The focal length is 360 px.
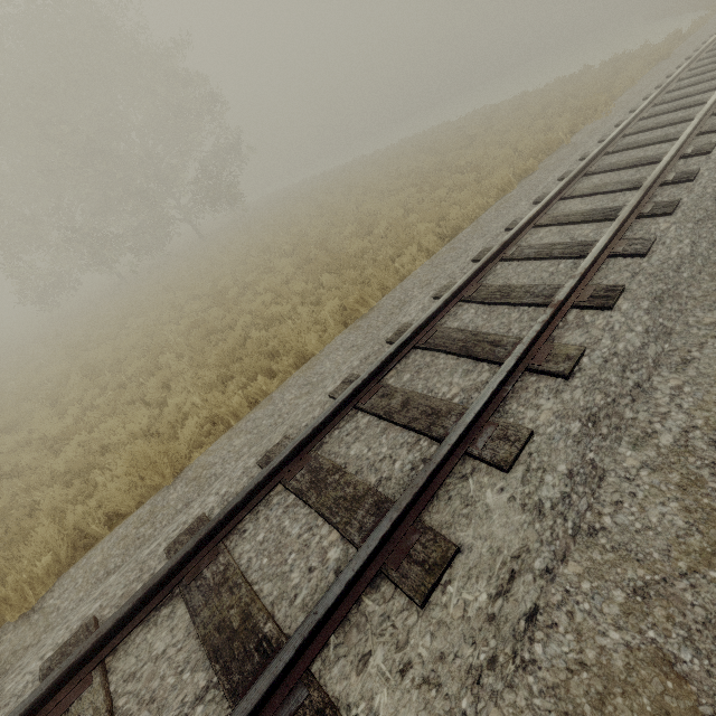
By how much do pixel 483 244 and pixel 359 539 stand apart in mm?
5875

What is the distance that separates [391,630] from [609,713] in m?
1.22

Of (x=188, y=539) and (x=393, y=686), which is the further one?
(x=188, y=539)

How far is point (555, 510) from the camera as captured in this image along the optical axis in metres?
2.68

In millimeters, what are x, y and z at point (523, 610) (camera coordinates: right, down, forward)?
(1062, 1624, 2305)

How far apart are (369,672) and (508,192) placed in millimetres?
10406

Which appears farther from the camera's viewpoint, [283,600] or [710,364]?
[710,364]

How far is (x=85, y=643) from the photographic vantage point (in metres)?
2.96

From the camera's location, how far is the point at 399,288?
718 centimetres

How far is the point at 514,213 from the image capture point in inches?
299

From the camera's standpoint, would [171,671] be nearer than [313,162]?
Yes

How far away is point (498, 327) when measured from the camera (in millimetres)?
4609

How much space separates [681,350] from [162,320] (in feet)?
47.8

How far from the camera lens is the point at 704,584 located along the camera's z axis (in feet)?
6.94

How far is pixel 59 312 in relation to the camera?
93.9ft

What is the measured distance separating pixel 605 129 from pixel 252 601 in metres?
13.4

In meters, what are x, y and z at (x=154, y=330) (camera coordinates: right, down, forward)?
(-6.82, -0.92, 12.02)

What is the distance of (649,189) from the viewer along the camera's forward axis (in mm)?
5773

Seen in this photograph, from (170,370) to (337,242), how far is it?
277 inches

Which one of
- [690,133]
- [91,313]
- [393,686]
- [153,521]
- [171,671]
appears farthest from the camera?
[91,313]

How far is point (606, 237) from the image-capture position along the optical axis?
487 cm

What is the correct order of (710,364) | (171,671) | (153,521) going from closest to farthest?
(171,671) < (710,364) < (153,521)
